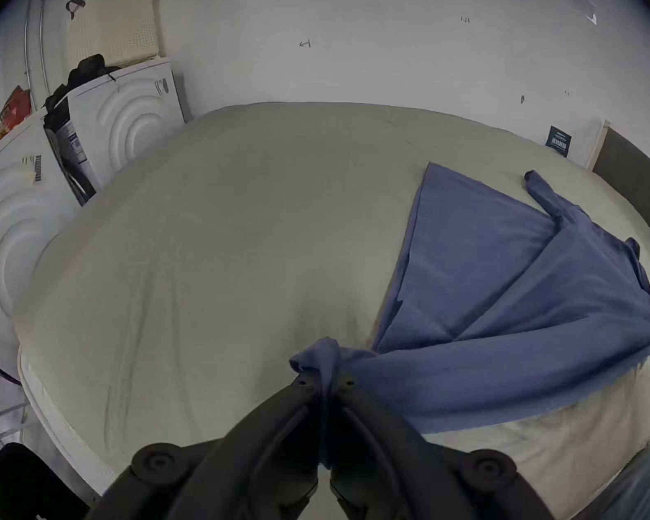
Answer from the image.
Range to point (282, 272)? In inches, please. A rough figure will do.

8 in

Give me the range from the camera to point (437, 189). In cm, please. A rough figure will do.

29 cm

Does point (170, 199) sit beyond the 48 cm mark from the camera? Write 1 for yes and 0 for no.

0

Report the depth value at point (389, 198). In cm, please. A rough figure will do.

28 cm

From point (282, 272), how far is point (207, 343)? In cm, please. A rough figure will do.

9 cm

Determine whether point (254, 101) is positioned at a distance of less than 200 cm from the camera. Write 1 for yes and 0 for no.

1

